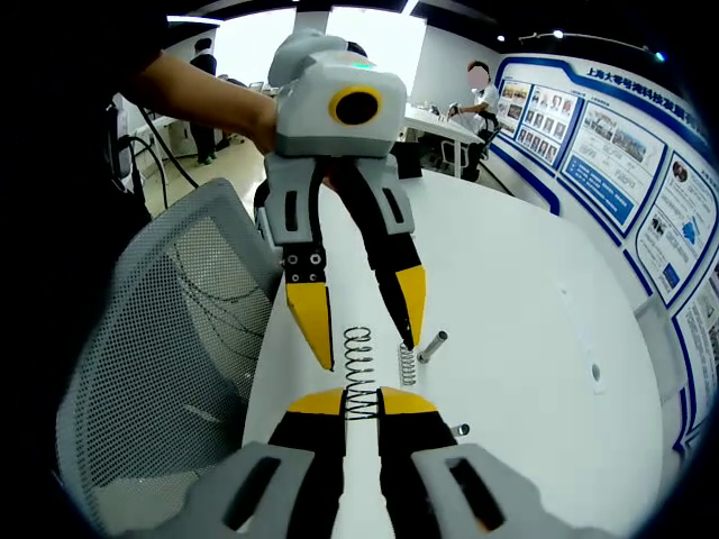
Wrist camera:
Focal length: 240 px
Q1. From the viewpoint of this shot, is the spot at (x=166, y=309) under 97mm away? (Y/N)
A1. N.

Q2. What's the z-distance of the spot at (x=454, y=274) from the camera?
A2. The depth is 38.1cm.

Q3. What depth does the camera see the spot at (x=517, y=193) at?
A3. Roughly 270.6cm from the viewpoint.

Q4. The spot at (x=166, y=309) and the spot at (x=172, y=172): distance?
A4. Estimated: 342.0cm.

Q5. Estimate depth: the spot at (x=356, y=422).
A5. The camera is 21.0cm from the spot at (x=356, y=422).

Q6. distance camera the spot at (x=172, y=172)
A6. The camera is 216.9cm from the spot at (x=172, y=172).

